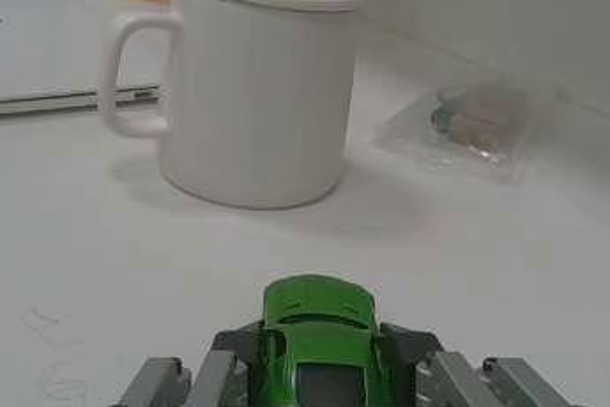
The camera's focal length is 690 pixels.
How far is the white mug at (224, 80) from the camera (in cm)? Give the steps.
Physical span ≈ 10.8 cm
Edges: (103, 67), (349, 95)
Apparent span = √((349 − 103)² + (95 − 67)²) = 248 px
Depth = focal length × physical span ÷ apparent span = 690 × 10.8 ÷ 248 = 30.0 cm
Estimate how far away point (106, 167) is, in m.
0.34
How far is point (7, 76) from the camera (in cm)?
40.1
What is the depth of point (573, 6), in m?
0.53
